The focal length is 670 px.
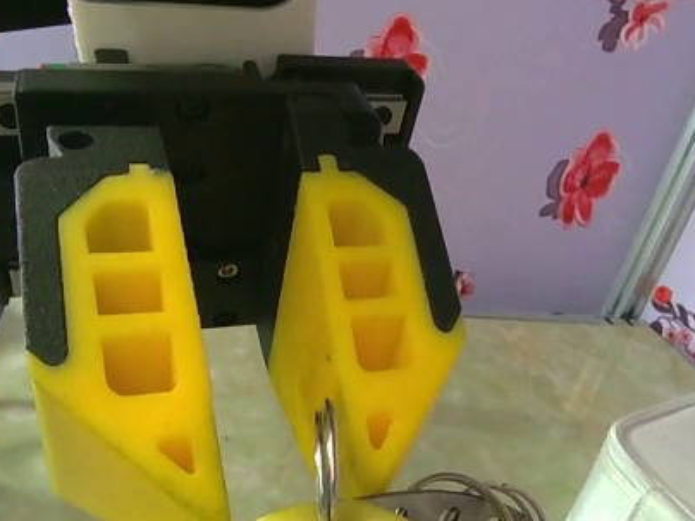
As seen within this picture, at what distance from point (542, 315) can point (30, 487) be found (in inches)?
25.60

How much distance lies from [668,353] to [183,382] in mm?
770

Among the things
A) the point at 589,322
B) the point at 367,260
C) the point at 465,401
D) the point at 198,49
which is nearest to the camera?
the point at 367,260

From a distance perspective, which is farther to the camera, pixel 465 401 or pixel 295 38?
pixel 465 401

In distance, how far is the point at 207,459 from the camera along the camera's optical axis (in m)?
0.097

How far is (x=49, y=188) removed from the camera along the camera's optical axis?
0.111 metres

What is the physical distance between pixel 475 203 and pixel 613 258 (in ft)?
0.714

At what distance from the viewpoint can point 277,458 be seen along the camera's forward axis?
1.584 ft

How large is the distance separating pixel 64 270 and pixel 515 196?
0.727m

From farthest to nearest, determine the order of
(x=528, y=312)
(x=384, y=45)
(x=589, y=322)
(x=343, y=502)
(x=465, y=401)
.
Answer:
(x=528, y=312) > (x=589, y=322) > (x=384, y=45) > (x=465, y=401) > (x=343, y=502)

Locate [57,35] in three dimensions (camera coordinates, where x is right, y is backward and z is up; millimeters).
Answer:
(-259, -588, 201)

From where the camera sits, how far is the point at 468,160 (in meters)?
0.749

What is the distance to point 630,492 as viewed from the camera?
0.415 m

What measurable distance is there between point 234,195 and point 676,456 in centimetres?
39.4

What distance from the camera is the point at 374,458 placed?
0.105m

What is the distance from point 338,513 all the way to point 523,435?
1.713 ft

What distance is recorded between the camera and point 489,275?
0.832m

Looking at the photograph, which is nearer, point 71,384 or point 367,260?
point 71,384

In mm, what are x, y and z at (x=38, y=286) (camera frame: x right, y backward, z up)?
(-48, -101, -4)

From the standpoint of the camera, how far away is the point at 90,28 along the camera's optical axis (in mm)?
139

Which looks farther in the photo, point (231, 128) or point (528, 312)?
point (528, 312)

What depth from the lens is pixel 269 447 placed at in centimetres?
49.0

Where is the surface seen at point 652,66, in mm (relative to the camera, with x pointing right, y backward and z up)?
(333, -749, 212)
